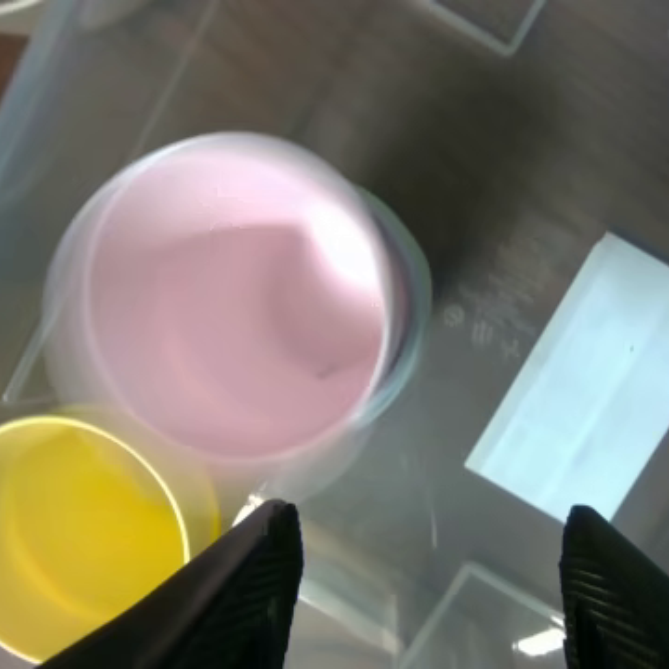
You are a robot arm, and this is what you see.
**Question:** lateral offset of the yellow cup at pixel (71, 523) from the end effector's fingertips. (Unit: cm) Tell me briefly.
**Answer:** Close to 12.8 centimeters left.

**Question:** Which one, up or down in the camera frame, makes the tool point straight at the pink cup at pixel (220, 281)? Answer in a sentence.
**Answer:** I'd say up.

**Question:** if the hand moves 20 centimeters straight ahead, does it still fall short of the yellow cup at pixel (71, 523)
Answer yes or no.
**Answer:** no

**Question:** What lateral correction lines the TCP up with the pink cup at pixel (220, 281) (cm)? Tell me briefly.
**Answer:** Probably 5.4 centimeters left.

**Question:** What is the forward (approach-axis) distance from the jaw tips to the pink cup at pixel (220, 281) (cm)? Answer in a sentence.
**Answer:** The pink cup at pixel (220, 281) is 7.9 centimeters ahead.

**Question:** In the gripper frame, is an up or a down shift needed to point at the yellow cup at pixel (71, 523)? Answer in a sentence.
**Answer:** In the end effector's frame, pointing straight at the yellow cup at pixel (71, 523) requires the gripper to move down.

